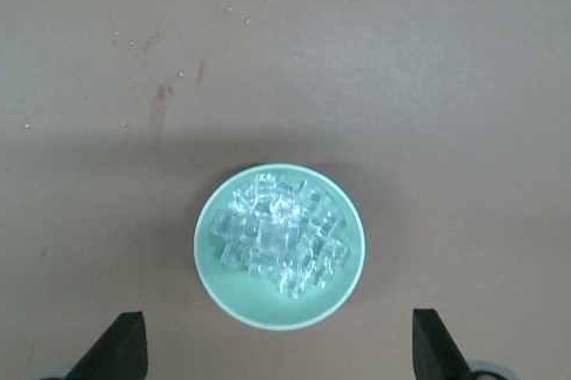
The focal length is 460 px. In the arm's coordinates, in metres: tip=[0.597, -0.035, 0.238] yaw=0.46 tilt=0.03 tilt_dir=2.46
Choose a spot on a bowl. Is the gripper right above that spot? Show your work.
Bowl: pixel (253, 299)
Going straight down, the gripper lands at: (297, 202)
Offset right in the image ≈ -0.039 m
Offset up in the image ≈ -0.085 m
Image right, in the arm's axes = (cos(yaw), sin(yaw)) = (cos(0.46), sin(0.46)) = (0.896, 0.444)
Image up, in the arm's axes = (-sin(yaw), cos(yaw)) = (-0.444, 0.896)
Move = offset right × image right + offset up × image up = -0.039 × (0.896, 0.444) + (-0.085) × (-0.444, 0.896) = (0.003, -0.093) m
New position = tip + move = (0.597, -0.035) + (0.003, -0.093) = (0.600, -0.128) m
Length of the move = √(0.003² + (-0.093)²) = 0.093 m
Lined up (within 0.02 m)? 0.093 ≥ 0.02, so no
